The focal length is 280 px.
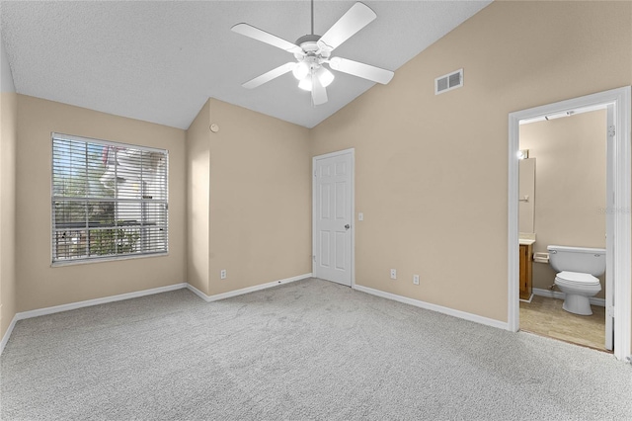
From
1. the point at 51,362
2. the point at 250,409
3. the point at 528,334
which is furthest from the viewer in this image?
the point at 528,334

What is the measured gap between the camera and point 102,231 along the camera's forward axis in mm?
3709

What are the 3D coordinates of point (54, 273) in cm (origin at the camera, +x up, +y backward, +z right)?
(-74, -333, -308)

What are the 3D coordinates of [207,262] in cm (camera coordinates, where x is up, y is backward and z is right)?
(-69, -376, -144)

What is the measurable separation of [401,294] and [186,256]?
10.6 ft

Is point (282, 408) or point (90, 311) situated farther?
point (90, 311)

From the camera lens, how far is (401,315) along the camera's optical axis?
10.4 feet

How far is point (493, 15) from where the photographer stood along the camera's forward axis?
9.34 ft

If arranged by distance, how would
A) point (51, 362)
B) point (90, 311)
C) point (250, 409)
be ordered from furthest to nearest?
point (90, 311)
point (51, 362)
point (250, 409)

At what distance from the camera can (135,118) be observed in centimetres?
388

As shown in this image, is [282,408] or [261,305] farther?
[261,305]

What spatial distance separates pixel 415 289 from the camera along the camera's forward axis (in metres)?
3.50

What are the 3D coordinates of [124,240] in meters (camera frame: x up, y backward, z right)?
(-0.42, -3.90, -2.64)

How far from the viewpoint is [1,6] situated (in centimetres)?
216

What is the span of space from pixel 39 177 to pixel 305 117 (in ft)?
11.4

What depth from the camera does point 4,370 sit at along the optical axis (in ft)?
7.00

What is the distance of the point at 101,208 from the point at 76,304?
1.21 metres

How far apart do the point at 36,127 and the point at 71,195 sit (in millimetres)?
810

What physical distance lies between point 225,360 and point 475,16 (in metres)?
4.10

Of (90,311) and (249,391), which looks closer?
(249,391)

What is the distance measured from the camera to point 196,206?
4086 mm

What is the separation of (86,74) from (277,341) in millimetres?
3380

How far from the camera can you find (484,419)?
163cm
